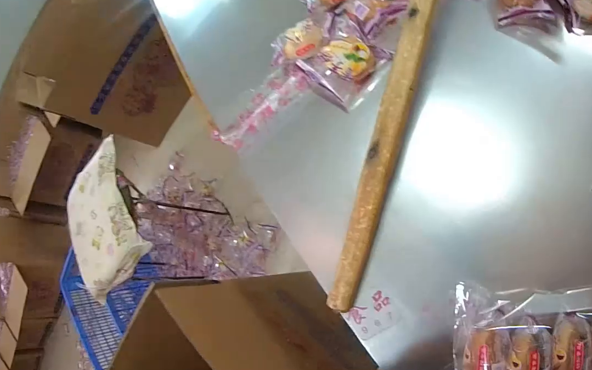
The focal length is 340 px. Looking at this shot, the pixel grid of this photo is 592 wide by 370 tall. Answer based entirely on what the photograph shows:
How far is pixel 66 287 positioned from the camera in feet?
3.872

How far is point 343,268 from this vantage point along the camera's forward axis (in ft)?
1.086

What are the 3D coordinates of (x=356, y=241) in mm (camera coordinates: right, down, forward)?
(59, 56, 328)

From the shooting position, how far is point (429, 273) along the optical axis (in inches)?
37.05

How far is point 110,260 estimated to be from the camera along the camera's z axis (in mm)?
788

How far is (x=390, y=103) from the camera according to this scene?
31.9 cm

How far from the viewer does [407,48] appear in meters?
0.315

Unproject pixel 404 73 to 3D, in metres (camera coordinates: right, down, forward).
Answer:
(0.106, -0.114, 0.315)

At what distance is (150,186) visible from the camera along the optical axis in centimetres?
144.9

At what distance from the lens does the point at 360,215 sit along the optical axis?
32.6cm

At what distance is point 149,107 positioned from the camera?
1315 mm
